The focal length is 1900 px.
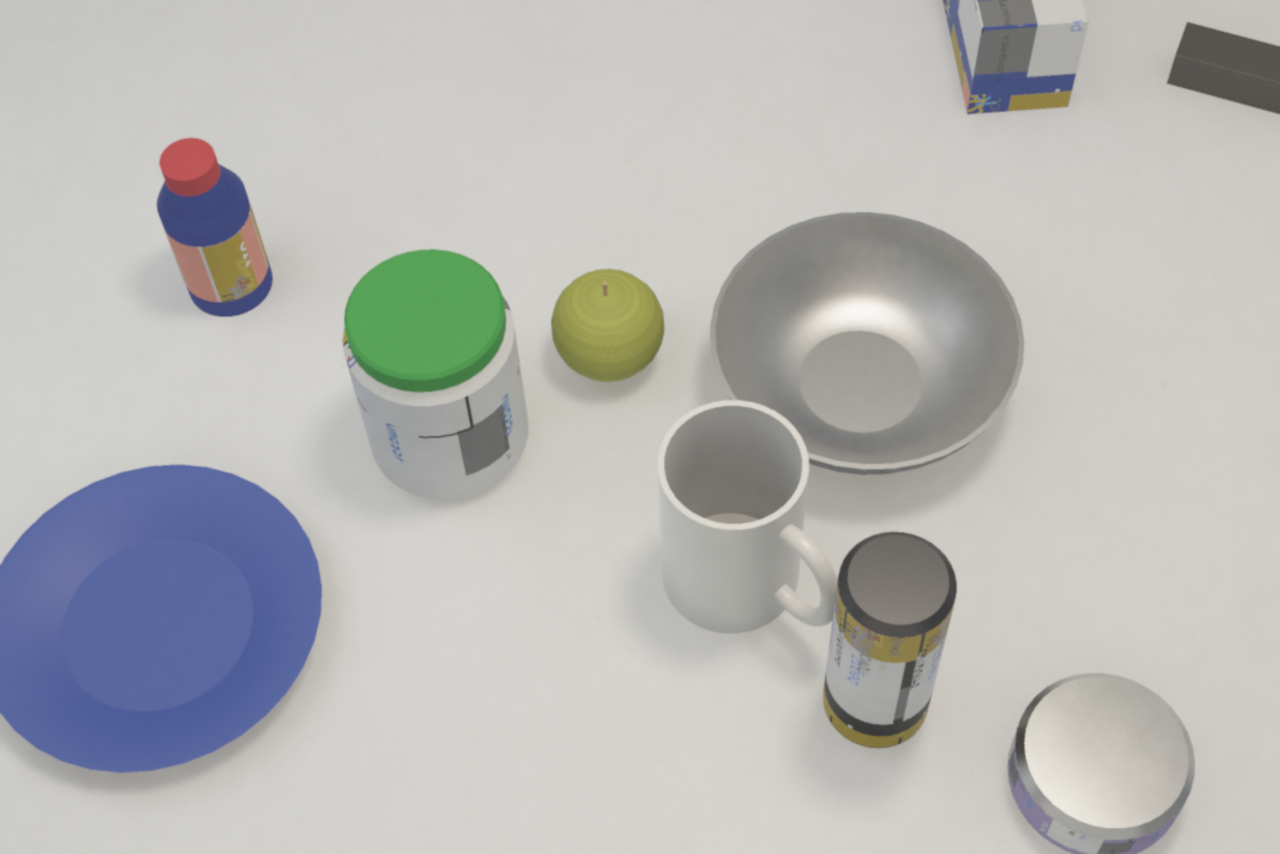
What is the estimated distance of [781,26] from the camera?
3.956 feet

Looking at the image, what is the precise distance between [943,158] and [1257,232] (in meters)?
0.188

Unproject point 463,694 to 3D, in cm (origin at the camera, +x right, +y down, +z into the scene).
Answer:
(-9.0, 13.6, 96.6)

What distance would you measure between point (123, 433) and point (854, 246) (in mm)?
423

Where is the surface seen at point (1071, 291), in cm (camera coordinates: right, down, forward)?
(24.8, -7.8, 108.9)

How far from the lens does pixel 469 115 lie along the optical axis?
117.3 centimetres

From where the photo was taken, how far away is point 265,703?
94.8cm

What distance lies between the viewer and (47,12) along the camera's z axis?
1.230 meters

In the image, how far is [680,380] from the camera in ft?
3.492

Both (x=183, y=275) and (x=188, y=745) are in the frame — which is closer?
(x=188, y=745)

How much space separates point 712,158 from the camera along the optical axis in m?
1.149

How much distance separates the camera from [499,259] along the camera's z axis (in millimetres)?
1113

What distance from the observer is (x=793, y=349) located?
1.067 m

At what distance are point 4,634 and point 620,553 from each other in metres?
0.321

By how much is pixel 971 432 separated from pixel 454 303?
281 millimetres

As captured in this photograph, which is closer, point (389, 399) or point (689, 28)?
point (389, 399)

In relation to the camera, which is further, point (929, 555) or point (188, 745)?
point (188, 745)
